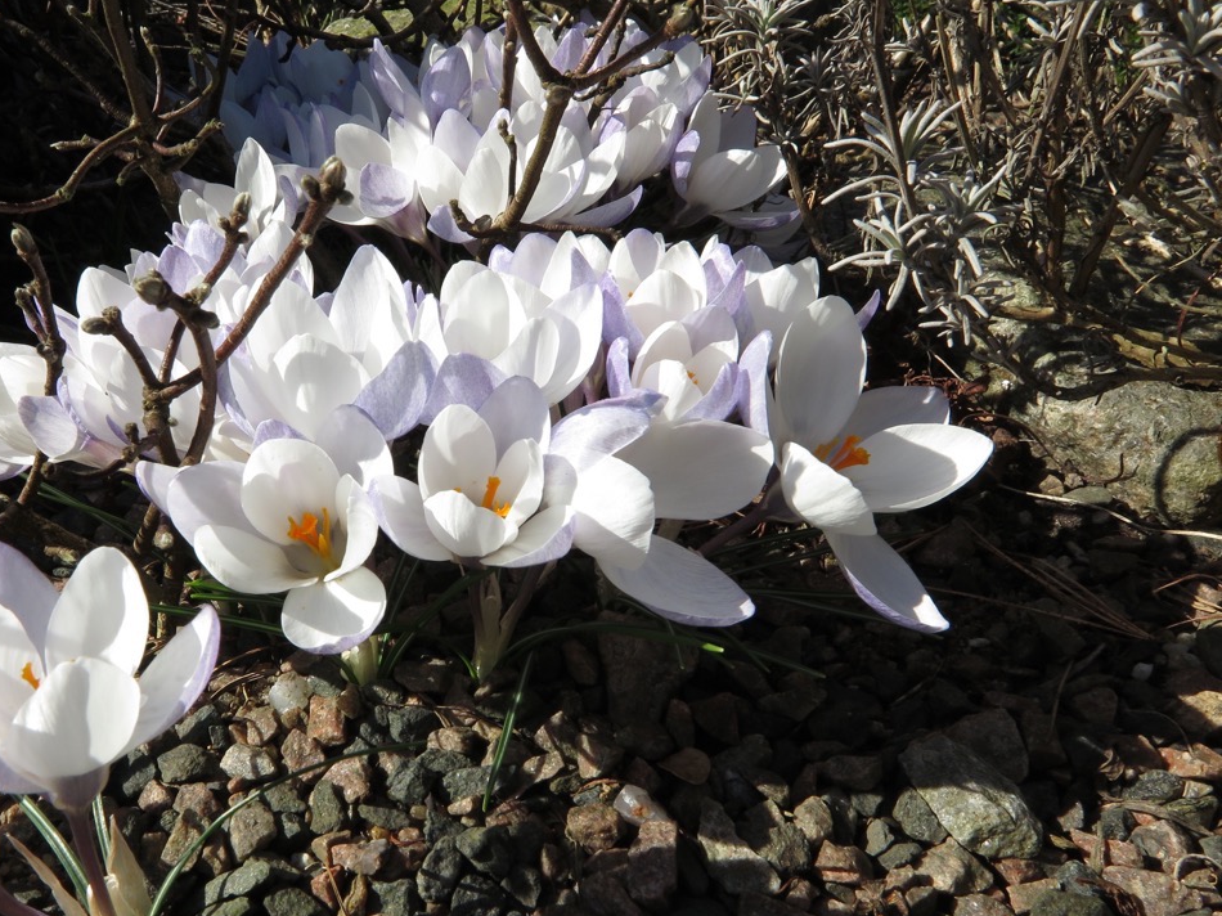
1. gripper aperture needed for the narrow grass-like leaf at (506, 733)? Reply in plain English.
The narrow grass-like leaf at (506, 733) has a width of 0.1 inches.
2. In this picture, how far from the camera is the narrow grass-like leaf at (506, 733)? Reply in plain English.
From the viewpoint of this photo, the narrow grass-like leaf at (506, 733) is 12.2 inches away.
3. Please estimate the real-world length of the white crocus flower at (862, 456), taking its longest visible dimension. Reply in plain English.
At its longest, the white crocus flower at (862, 456) measures roughly 2.6 inches.
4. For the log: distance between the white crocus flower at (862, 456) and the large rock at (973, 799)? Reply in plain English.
The distance separating the white crocus flower at (862, 456) and the large rock at (973, 799) is roughly 2.8 inches.
